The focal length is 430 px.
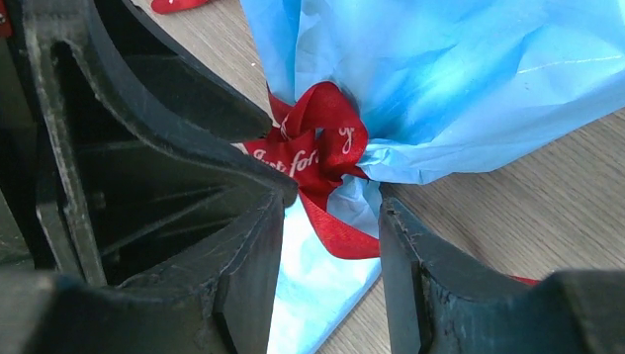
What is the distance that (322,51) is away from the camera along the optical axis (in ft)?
0.636

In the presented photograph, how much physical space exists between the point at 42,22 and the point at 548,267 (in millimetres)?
233

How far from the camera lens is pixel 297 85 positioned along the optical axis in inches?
8.30

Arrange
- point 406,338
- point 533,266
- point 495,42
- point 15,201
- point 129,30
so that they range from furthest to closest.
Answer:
1. point 533,266
2. point 495,42
3. point 129,30
4. point 15,201
5. point 406,338

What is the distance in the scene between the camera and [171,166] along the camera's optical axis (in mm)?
134

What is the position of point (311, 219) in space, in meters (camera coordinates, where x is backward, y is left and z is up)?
(-0.218, 0.000, -0.021)

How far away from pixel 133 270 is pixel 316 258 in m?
0.108

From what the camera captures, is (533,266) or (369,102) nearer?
(369,102)

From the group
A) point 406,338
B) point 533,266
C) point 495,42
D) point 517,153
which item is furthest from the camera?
point 533,266

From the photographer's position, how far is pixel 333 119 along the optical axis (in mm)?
196

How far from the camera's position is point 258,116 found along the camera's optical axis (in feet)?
0.641

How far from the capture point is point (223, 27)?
33.9 centimetres

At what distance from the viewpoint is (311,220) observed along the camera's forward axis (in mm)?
218

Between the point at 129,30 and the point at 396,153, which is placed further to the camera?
the point at 396,153

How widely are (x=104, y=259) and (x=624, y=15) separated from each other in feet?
0.595

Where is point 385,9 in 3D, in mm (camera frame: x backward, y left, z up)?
(-160, -28, 64)

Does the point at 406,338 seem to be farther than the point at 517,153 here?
No

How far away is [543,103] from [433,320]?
0.392 ft

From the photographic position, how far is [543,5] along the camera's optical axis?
0.475 ft

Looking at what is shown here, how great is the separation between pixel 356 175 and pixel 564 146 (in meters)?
0.108

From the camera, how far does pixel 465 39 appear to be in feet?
0.563

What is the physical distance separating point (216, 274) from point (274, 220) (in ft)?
0.162

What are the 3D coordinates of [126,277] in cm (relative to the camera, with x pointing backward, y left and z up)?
(-14.8, 6.2, -3.3)
